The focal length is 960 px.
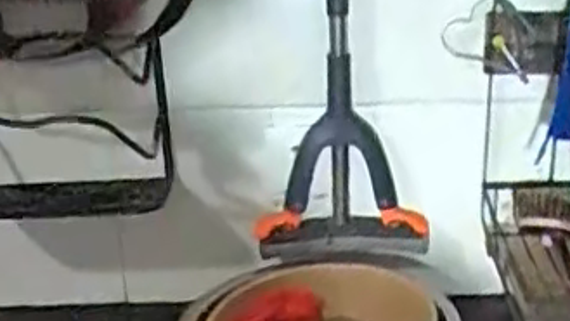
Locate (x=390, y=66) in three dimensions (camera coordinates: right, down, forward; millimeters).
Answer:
(105, -93, 948)

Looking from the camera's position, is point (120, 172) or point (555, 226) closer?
point (555, 226)

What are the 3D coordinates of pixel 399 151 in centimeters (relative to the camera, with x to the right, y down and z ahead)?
(12.2, -0.9, 102.5)

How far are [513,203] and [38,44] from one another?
1.690ft

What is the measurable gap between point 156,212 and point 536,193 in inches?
15.90

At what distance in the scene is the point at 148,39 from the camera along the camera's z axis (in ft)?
3.03

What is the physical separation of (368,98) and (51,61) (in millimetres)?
310

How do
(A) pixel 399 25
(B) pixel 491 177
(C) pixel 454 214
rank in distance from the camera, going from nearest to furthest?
(A) pixel 399 25, (B) pixel 491 177, (C) pixel 454 214

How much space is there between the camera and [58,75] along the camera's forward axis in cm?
91.0

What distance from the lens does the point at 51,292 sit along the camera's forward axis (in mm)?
1097

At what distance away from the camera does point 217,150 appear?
100.9 cm

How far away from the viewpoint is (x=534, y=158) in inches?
38.95

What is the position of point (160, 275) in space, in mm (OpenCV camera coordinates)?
(-135, 124, 1060)

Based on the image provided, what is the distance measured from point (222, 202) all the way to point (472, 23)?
1.070 ft

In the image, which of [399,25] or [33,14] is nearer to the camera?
[33,14]

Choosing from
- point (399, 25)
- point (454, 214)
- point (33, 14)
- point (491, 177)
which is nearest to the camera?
point (33, 14)

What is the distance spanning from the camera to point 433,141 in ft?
3.35

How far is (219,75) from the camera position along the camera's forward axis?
0.96 m

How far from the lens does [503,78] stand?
96.8 cm

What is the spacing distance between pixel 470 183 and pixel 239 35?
0.33 m

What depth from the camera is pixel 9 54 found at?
2.911 ft

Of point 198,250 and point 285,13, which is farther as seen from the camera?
point 198,250

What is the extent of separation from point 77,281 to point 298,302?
0.866ft
